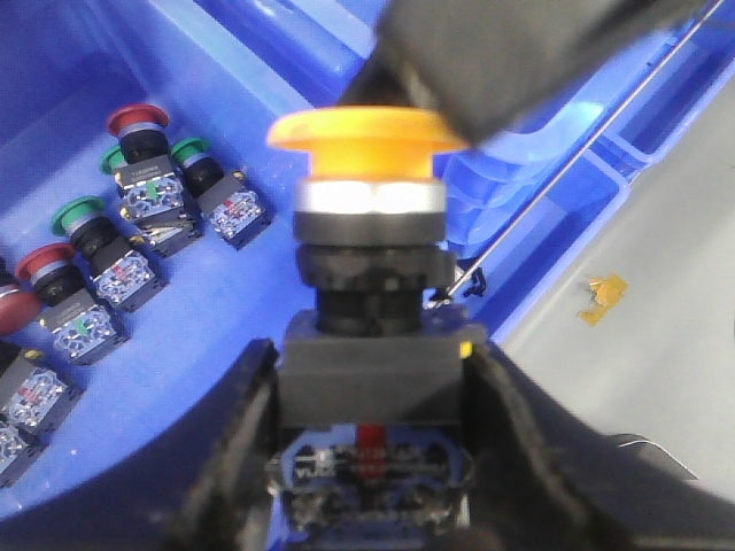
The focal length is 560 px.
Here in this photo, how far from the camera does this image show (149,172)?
35.4 centimetres

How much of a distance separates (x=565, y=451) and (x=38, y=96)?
0.451 meters

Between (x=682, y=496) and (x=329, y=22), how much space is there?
258mm

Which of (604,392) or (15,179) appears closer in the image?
(15,179)

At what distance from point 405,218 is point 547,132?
0.601ft

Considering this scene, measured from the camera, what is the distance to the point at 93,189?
16.23 inches

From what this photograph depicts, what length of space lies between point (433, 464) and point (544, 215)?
0.990 metres

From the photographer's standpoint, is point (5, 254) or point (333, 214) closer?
point (333, 214)

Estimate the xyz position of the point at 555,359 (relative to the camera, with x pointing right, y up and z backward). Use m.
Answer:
(0.390, -0.229, -1.182)

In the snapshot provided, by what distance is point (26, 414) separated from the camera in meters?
0.340

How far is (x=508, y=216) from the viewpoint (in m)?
0.397

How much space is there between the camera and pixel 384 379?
0.096 meters

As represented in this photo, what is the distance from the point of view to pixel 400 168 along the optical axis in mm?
98

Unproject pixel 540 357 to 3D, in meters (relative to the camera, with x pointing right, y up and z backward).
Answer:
(0.360, -0.225, -1.184)

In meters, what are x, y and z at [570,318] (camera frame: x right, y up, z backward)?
(0.432, -0.147, -1.212)

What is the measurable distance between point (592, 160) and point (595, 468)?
89.6 cm

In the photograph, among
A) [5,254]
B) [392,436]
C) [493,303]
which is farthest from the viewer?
[493,303]

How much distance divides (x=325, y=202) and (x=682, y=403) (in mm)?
1265

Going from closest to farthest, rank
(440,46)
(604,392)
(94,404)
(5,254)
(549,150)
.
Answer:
1. (440,46)
2. (549,150)
3. (94,404)
4. (5,254)
5. (604,392)

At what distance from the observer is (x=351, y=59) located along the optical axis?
28.5 cm

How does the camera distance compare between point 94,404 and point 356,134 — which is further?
point 94,404

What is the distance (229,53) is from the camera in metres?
0.266

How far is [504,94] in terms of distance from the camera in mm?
71
